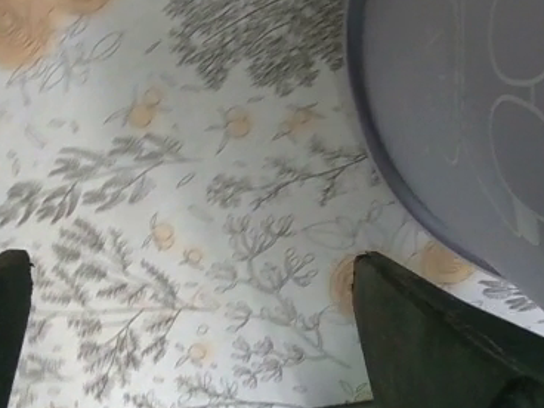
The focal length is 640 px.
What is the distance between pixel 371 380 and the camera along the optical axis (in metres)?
0.139

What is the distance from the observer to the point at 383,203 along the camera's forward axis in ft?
1.046

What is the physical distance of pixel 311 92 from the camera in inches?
11.98

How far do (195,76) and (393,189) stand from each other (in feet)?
0.358

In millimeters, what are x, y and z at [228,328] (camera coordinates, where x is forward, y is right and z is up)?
(339, -24, -66)

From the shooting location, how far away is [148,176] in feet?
1.036

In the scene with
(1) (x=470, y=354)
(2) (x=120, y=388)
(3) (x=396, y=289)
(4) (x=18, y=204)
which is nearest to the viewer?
(1) (x=470, y=354)

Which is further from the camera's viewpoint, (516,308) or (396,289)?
(516,308)

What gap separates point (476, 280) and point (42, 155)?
0.225 meters

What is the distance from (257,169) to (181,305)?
0.275ft

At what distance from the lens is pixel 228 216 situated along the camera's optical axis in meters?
0.321

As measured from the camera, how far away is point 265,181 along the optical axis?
0.316 meters

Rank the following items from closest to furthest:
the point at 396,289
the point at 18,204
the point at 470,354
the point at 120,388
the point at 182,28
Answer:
1. the point at 470,354
2. the point at 396,289
3. the point at 182,28
4. the point at 18,204
5. the point at 120,388

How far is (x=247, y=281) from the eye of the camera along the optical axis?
1.087 feet

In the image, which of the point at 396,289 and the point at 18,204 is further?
the point at 18,204

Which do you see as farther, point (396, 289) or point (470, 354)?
point (396, 289)

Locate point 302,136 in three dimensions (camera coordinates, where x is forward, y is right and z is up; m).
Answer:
(0.310, 0.013, 0.032)

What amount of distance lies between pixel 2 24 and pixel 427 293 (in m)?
0.258

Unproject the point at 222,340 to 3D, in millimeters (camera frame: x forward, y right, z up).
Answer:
(341, -27, -72)

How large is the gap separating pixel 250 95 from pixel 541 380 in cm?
24.0

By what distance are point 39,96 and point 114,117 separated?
39mm

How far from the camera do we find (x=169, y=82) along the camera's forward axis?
30.3 cm

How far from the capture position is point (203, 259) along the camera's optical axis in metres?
0.328
